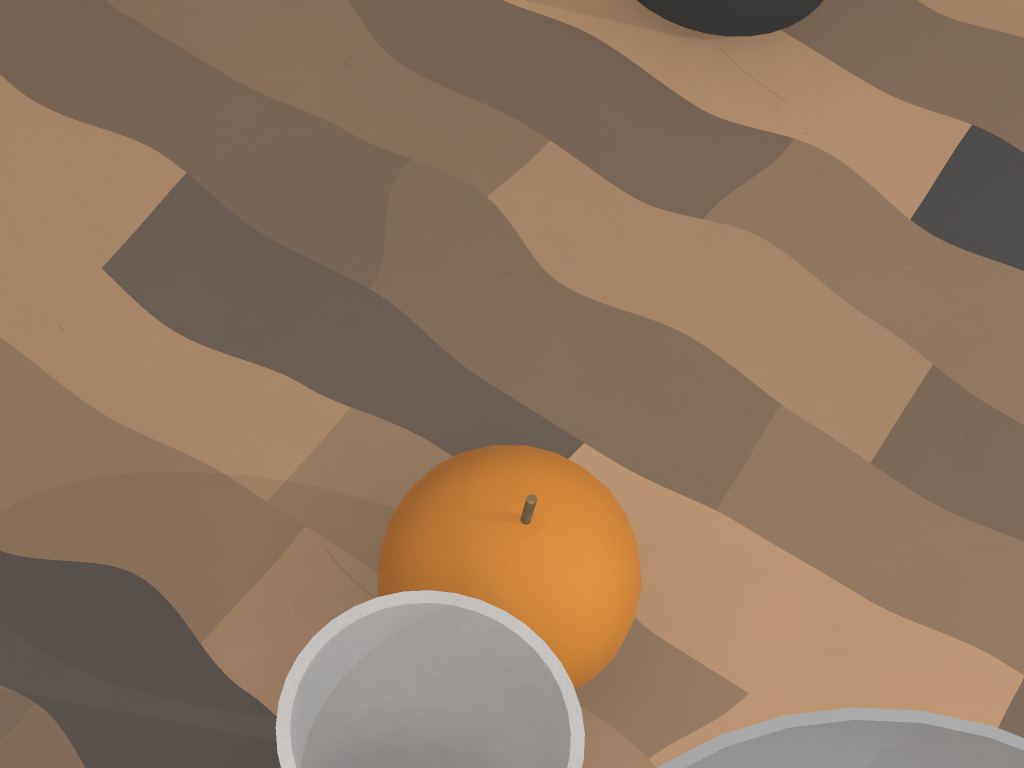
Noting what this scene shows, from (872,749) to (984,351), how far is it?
0.527 feet

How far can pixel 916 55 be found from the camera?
0.709 metres

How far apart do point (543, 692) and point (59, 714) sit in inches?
5.09

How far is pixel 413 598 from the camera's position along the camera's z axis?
50.8 centimetres

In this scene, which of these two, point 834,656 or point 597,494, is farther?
point 834,656

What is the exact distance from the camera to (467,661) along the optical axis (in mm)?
524

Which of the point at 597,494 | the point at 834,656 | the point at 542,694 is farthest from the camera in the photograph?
the point at 834,656

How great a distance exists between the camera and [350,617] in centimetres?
50.4

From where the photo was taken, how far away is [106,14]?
0.676 meters

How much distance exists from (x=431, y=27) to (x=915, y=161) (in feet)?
0.483

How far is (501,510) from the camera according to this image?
54.3 cm

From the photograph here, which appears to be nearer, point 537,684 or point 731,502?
point 537,684

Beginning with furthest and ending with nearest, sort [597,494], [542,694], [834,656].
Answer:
[834,656] → [597,494] → [542,694]

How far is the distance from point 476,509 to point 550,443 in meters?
0.082

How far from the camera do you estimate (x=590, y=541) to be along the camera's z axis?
21.48 inches

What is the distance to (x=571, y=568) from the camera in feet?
1.774

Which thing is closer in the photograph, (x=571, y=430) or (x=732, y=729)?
(x=732, y=729)

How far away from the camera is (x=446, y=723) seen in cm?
54.6

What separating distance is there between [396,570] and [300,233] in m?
0.132

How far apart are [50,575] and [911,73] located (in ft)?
0.982

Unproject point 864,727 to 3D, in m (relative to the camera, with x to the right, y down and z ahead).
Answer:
(0.079, 0.077, 0.527)

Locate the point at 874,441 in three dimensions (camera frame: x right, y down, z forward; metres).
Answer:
(0.098, 0.016, 0.636)

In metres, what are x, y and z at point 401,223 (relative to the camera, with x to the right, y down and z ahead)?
(-0.031, -0.045, 0.652)
